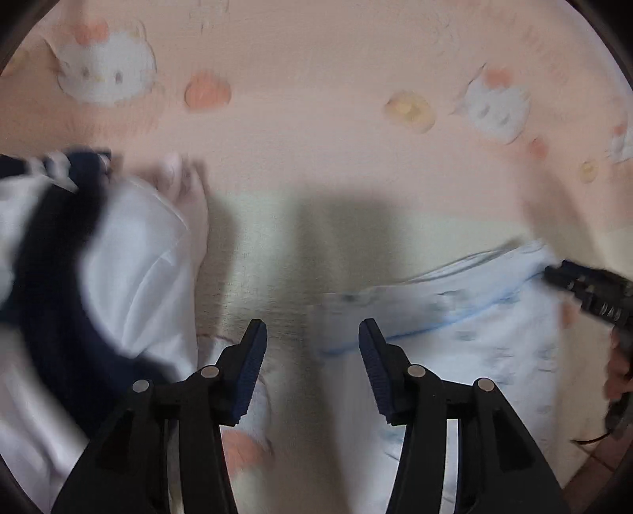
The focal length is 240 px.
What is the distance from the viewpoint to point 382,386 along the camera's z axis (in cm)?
7.9

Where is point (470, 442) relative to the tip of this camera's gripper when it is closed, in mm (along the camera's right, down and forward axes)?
(47, 19, -84)

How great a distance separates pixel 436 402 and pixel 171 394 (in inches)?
3.51

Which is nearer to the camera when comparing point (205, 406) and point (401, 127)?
point (205, 406)

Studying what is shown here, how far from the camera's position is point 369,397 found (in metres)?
0.164

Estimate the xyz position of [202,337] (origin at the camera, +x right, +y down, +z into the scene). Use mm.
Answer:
(-89, 59, 173)

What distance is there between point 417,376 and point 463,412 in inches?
0.94

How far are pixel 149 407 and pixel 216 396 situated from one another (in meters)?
0.025

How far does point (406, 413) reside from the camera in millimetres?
64

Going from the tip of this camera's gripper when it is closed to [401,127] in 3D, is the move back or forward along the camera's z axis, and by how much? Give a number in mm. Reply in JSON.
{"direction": "forward", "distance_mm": 146}

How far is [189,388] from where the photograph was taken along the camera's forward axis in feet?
0.218

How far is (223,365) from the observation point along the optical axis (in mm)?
83

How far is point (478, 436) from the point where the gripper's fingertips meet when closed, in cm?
9.9

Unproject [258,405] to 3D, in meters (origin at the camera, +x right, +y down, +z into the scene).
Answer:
(-0.043, 0.107, 0.157)

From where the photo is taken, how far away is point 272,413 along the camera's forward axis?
0.157 m

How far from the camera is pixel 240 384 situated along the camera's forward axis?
0.076 metres

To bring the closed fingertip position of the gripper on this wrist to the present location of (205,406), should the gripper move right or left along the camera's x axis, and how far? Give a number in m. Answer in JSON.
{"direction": "left", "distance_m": 0.033}

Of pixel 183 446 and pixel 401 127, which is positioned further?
pixel 401 127

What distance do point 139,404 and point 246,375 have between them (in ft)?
0.141

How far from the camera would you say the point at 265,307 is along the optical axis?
0.189m

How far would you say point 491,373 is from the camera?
0.513 ft

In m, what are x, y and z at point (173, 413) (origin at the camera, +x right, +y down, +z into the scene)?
(-0.049, 0.052, 0.062)

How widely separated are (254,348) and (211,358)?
9.4cm
